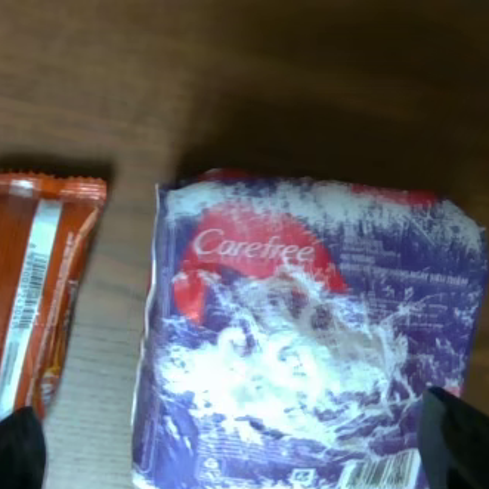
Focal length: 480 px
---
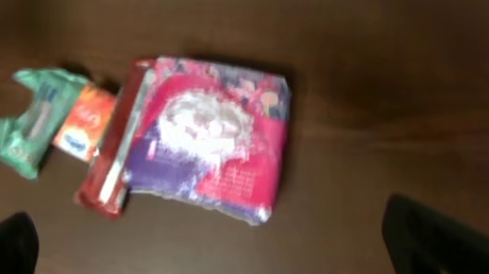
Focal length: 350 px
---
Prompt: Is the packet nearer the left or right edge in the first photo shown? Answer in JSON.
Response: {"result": "right"}

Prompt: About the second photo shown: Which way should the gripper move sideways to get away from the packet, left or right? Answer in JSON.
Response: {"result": "right"}

